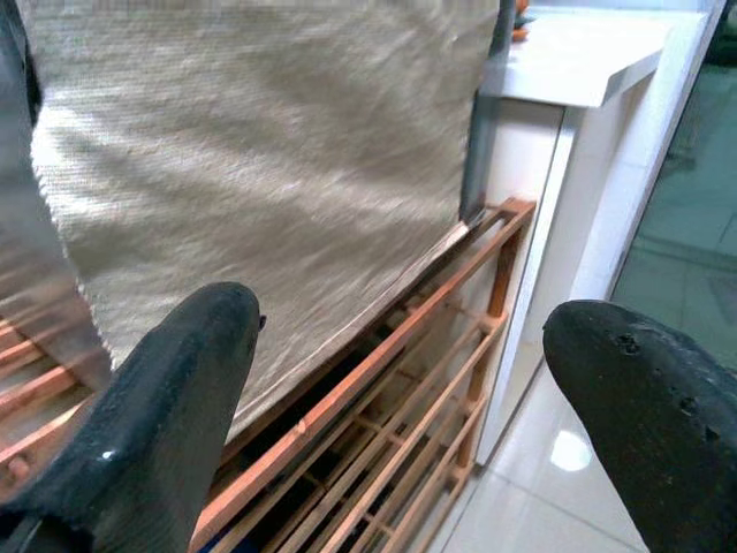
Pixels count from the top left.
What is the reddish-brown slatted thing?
A wooden rack
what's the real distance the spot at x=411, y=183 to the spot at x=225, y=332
28.0 cm
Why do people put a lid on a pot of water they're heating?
The lid traps heat and steam, so the water boils sooner.
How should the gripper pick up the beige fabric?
Pinch an edge and lift gently
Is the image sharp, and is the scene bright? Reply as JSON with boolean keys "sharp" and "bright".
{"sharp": false, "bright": true}
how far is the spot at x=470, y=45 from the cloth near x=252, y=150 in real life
22.0 cm
